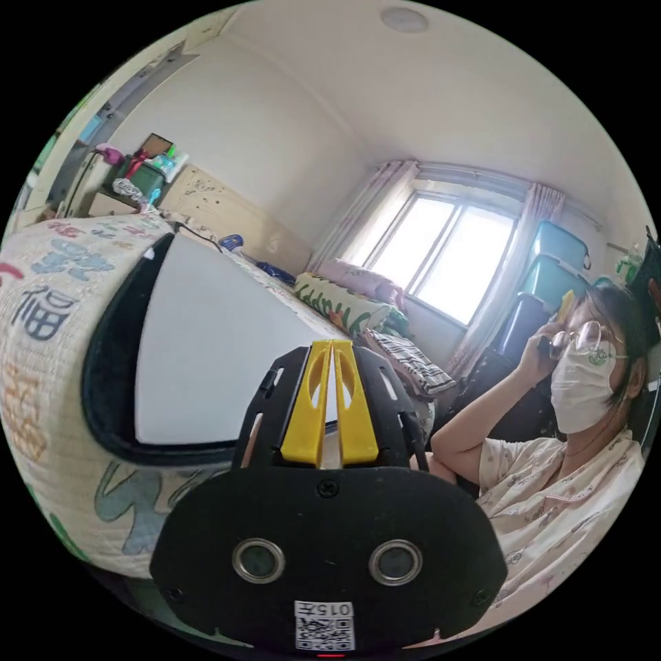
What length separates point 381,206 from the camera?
2.19 m

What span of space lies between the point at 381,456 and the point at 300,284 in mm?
1835

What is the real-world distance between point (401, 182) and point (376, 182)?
0.42 metres

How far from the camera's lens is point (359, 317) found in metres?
1.29

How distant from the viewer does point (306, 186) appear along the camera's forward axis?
2316mm

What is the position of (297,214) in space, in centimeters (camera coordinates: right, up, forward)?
(-53.8, 180.8, 249.8)

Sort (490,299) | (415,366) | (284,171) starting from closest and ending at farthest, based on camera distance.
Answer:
(415,366), (490,299), (284,171)

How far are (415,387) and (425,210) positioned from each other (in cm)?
268.2

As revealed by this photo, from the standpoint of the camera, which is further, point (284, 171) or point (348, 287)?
point (284, 171)

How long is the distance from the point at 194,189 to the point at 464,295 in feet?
10.53

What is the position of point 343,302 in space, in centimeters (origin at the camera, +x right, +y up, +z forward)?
(7.1, 25.4, 140.8)

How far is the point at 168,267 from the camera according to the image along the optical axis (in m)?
0.32

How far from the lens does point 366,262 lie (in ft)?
8.29

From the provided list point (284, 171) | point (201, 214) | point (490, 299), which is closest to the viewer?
point (490, 299)

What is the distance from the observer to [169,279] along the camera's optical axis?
0.923 feet

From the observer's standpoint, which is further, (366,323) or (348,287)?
(348,287)

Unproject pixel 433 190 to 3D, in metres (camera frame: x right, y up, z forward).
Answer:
(1.477, 2.165, 2.140)

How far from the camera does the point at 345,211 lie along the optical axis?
2.61 m

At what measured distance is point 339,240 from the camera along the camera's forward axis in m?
2.40

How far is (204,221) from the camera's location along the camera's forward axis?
1.69 m

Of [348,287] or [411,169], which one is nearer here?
[348,287]

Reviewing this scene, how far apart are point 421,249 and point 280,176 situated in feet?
6.94

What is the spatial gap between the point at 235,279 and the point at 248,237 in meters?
1.98
